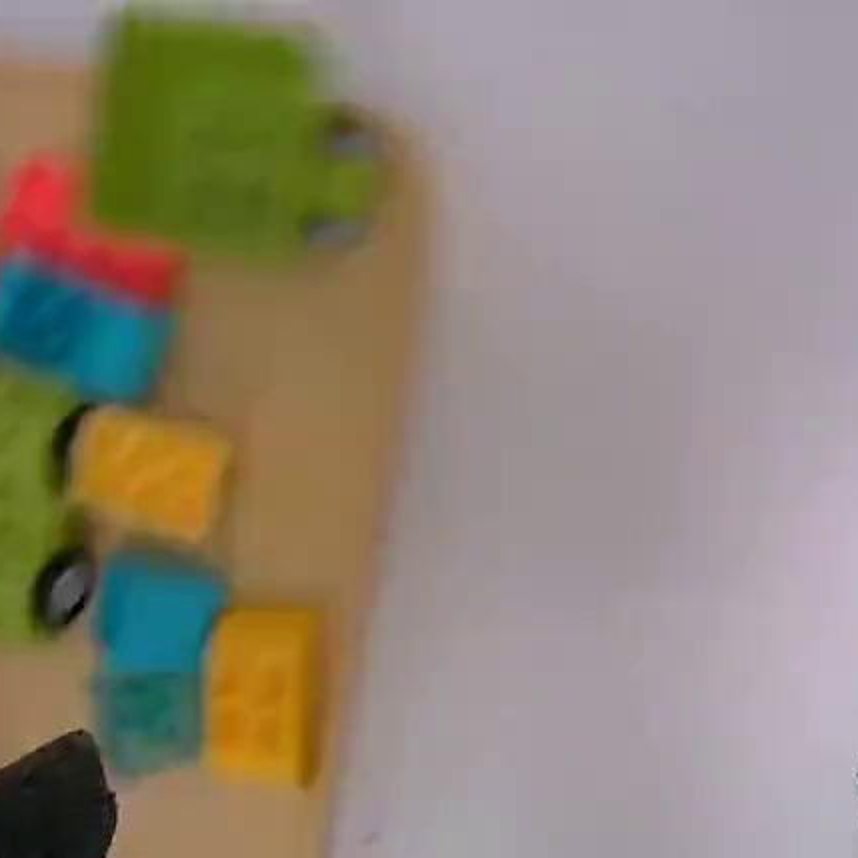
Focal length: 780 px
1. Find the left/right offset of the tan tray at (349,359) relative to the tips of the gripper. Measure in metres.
0.046 metres left
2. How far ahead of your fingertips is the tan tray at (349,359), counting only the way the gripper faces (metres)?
0.183 metres
